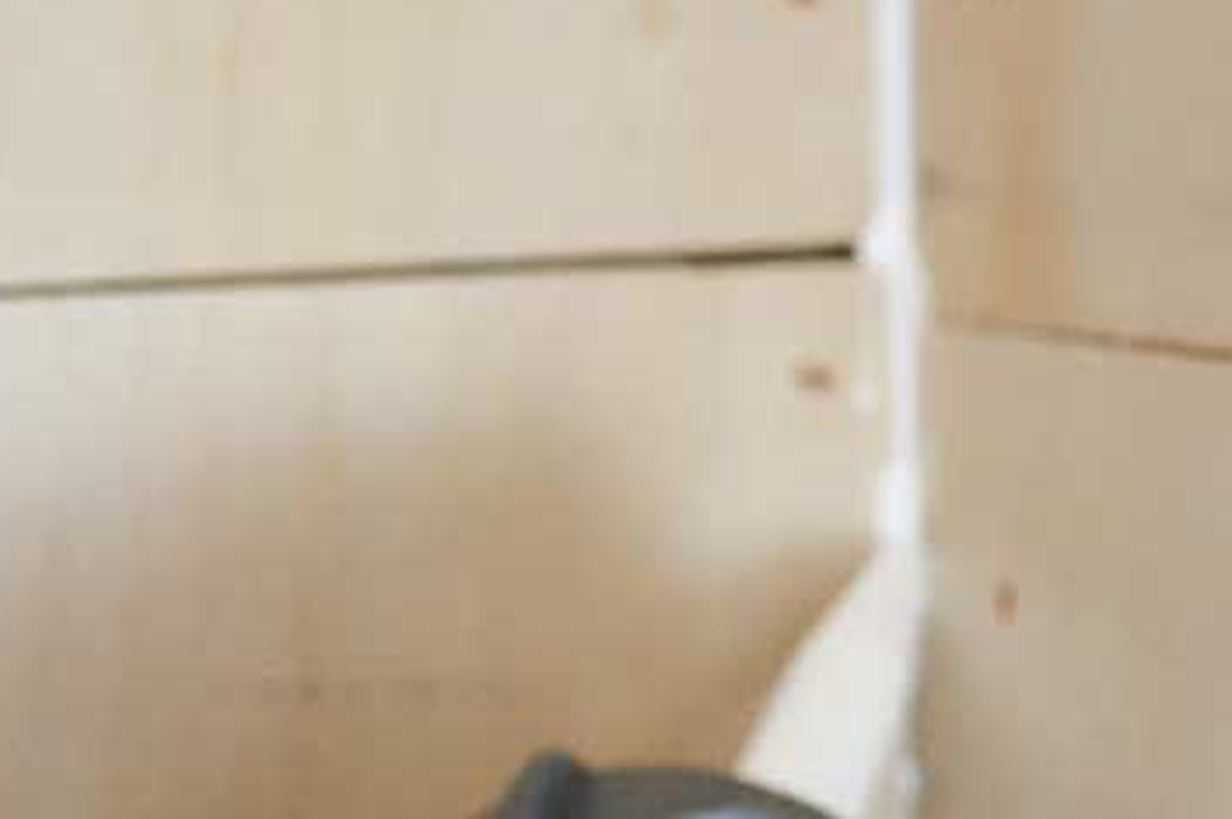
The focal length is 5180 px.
What's the depth of the caulk tube nozzle at (x=848, y=691) in this frame in centimetres? Roughly is fine. -> 62 centimeters or so.
What is the depth value of the point at (x=1076, y=673) in centimetres? Roughly is fine. -> Close to 62 centimeters.
If I drew a straight line from the caulk tube nozzle at (x=848, y=691) to the point at (x=22, y=141), how long would it be in centimetres? Roughly is fine. -> 12 centimeters
Give me the range from the camera to the point at (x=1037, y=810). Measure in centimetres. Roughly is fine. -> The point at (x=1037, y=810) sits about 64 centimeters away.
Please report the distance between the lens and the point at (x=190, y=628). Measure in centimetres. Roughly is fine. -> Approximately 61 centimeters.
In this picture, how far from the camera is the point at (x=22, y=141) in centimetres? Roughly is fine. -> Its depth is about 59 centimeters.
